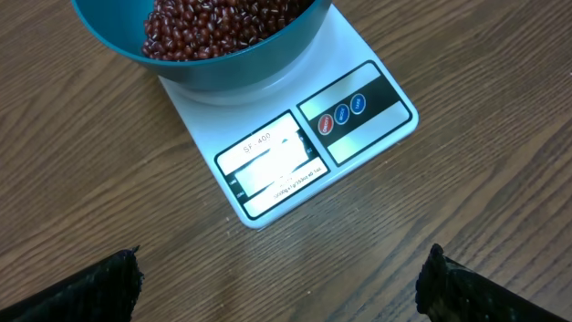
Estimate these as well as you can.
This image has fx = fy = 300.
I need the actual distance from the spot at x=355, y=67 to the spot at x=479, y=30, not the on-screen one.
Answer: 11.5 centimetres
Looking at this photo, what's the depth of the spot at x=355, y=67?
Answer: About 22.4 centimetres.
How far into the scene is the spot at x=186, y=170, counting from the camera?
Answer: Its depth is about 24.0 centimetres.
Report the depth value at the spot at x=103, y=249.
Answer: 23.0 centimetres.
Say the depth of the spot at x=479, y=30.
Answer: I'd say 24.3 centimetres.
What distance separates the spot at x=199, y=141 from the camera?
Answer: Close to 22.4 centimetres.
